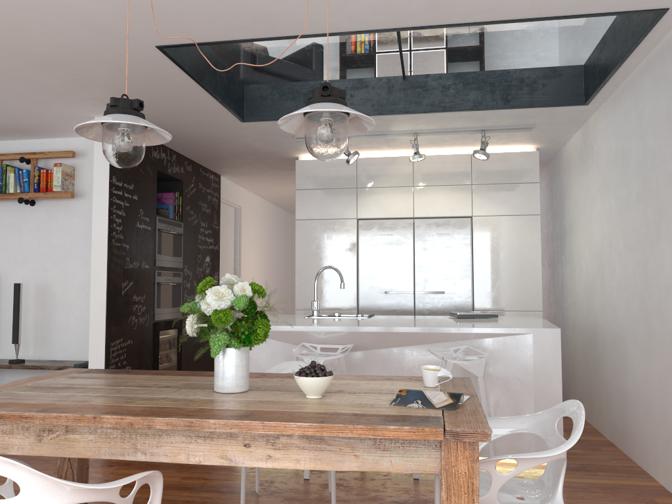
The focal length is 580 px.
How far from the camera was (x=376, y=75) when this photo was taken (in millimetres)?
4615

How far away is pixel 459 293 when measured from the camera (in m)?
5.64

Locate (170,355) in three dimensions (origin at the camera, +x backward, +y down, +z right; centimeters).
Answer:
(-568, 101, -161)

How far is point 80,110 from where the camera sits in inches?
178

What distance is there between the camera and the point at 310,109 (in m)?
2.05

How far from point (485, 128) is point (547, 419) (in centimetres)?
326

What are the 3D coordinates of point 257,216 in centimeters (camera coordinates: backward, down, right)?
(-861, -52, -116)

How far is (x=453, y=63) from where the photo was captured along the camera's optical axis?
14.3ft

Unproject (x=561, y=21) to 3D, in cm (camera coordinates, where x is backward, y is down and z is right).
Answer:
(-368, -146, 143)

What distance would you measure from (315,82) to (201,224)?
2.46 meters

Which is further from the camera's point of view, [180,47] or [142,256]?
[142,256]

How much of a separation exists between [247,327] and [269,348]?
188cm

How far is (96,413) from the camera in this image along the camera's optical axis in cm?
181

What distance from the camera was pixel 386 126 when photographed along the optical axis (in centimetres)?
497

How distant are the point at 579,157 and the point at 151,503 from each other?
452 cm

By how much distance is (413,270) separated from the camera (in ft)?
18.8

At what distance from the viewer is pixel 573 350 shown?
5.37 meters

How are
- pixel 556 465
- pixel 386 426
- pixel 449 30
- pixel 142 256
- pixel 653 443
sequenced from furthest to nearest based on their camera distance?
1. pixel 142 256
2. pixel 449 30
3. pixel 653 443
4. pixel 556 465
5. pixel 386 426

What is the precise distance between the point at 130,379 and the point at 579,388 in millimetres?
4110

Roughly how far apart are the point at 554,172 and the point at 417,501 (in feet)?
13.7

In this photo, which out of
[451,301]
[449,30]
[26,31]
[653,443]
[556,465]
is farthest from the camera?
[451,301]

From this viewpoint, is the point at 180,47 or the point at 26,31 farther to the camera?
the point at 180,47

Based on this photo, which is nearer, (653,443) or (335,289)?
(653,443)
